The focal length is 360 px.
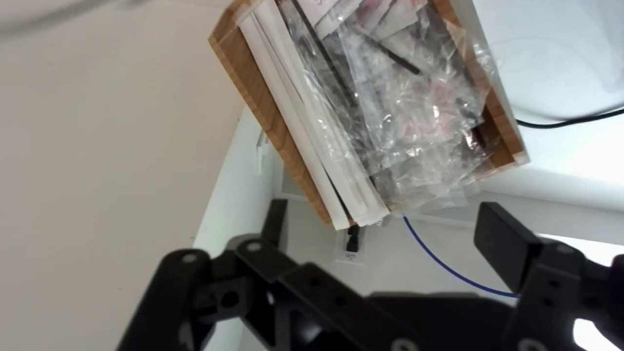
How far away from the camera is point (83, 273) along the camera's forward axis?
25.9 centimetres

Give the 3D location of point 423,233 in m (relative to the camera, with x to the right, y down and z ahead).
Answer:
(0.260, 0.136, 0.857)

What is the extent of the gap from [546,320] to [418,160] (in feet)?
0.597

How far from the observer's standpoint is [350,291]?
0.088m

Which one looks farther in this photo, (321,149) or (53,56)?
(53,56)

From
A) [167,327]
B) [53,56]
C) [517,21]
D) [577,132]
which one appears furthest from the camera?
[577,132]

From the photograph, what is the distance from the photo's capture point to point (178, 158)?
1.087ft

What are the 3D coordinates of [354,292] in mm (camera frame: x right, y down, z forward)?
(10, 28, 88)

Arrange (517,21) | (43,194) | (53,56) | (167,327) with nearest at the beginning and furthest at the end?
(167,327), (43,194), (53,56), (517,21)

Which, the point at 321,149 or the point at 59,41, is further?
the point at 59,41

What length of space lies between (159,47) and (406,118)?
33.7cm

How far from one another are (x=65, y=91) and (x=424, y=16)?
0.361 meters

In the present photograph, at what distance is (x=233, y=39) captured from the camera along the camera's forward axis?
1.004ft

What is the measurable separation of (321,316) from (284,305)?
0.017 metres

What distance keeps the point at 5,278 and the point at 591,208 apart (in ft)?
3.743

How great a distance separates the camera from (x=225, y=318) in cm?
11.6

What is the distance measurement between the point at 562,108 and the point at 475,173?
1.970 feet

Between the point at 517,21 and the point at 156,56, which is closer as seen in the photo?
the point at 156,56

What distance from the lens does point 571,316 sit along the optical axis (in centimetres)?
8.1

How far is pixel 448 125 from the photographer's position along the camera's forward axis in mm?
228

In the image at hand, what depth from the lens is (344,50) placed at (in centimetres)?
26.6

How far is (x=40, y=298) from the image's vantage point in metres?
0.246

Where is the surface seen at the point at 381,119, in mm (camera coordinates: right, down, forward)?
(48, -42, 260)
